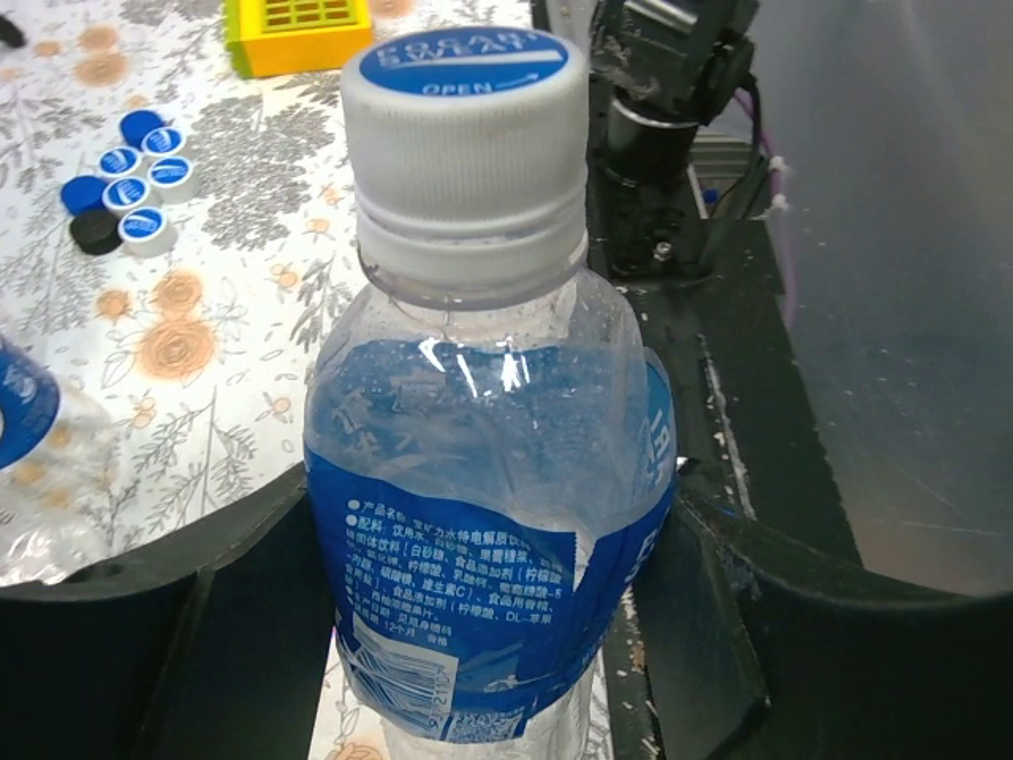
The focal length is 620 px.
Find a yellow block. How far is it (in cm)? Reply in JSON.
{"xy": [301, 37], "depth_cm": 46.5}
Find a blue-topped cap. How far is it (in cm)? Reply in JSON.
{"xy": [462, 67], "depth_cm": 6.9}
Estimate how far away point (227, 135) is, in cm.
45.3
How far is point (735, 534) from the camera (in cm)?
9.1
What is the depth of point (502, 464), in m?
0.090
